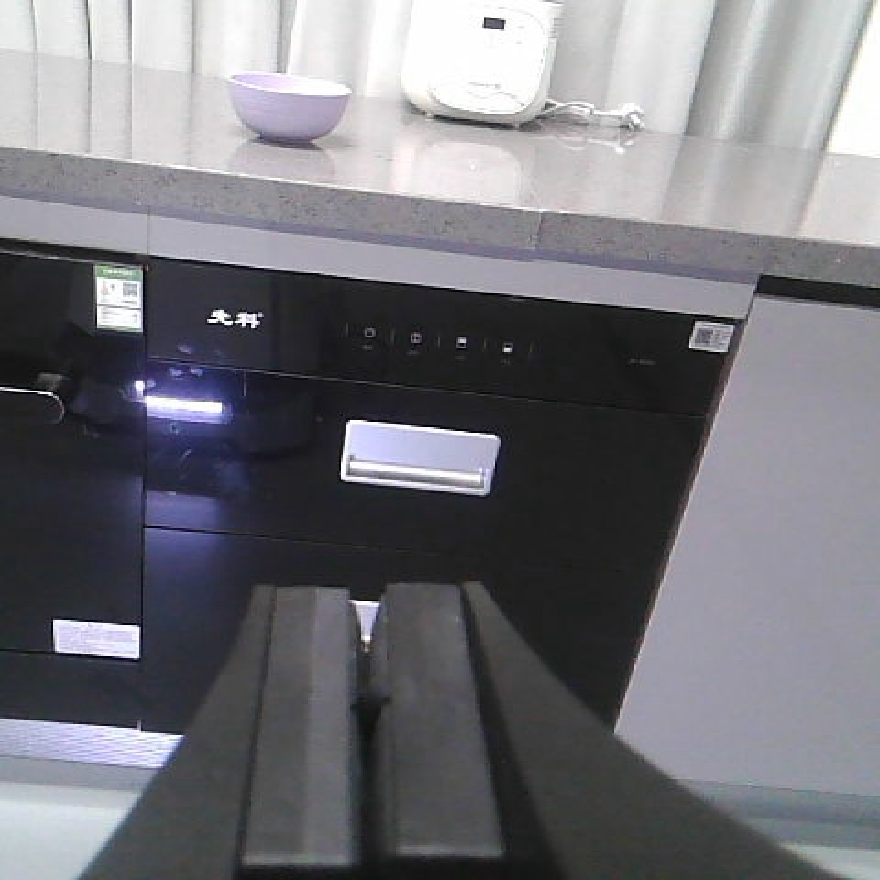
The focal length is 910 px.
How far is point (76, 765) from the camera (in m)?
1.193
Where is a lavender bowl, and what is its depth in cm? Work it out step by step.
Pixel: (286, 109)
Edges: (232, 100), (339, 115)
Span in the image = √((339 − 232)² + (115 − 100)²) = 108 px
Real span ≈ 11.3 cm
Distance = focal length × real span ÷ span in the image = 910 × 11.3 ÷ 108 = 95.2 cm
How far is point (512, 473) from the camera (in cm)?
98.6
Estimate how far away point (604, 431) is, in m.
0.964
